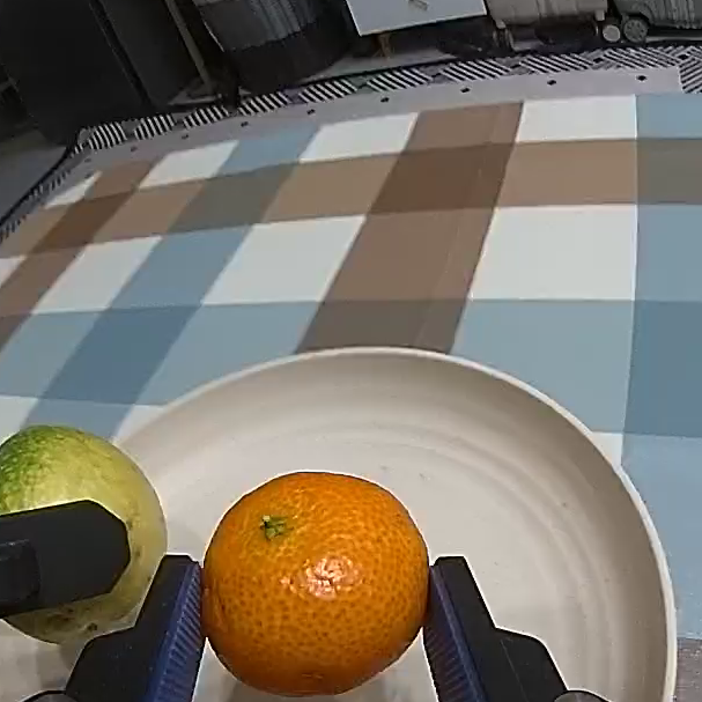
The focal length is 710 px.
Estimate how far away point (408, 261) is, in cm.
30.6
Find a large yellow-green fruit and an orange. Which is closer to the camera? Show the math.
Large yellow-green fruit: pixel (37, 467), depth ≈ 15.4 cm
Orange: pixel (313, 571), depth ≈ 11.1 cm
Comparison: 11.1 < 15.4
Closer: orange
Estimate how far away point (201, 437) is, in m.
0.243
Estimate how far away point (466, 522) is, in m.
0.197
